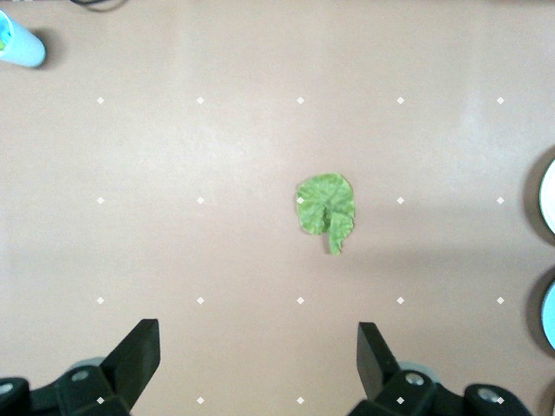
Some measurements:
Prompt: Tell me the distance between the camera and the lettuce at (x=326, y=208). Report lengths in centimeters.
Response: 61.7 cm

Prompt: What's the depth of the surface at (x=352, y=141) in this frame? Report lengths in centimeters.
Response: 60.5 cm

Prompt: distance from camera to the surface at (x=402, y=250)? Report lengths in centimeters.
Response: 61.8 cm

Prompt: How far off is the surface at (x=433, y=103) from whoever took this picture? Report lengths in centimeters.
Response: 58.8 cm

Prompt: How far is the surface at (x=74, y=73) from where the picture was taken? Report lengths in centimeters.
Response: 62.8 cm

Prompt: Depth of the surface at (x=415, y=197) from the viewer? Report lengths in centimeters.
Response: 60.7 cm

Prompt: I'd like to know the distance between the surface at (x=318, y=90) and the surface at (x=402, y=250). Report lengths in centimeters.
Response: 32.8 cm

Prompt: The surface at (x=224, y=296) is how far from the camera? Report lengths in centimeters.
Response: 65.1 cm

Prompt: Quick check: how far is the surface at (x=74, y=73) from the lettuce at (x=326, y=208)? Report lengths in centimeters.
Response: 53.8 cm

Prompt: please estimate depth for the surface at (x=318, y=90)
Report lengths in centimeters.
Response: 60.0 cm

